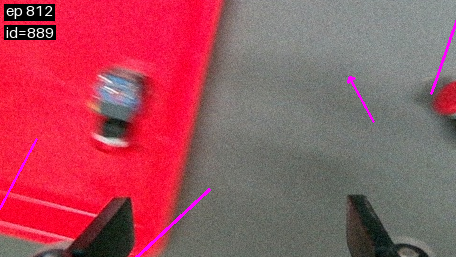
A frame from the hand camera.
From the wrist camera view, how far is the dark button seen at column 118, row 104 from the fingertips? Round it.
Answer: About 20 cm from the dark button seen at column 118, row 104.
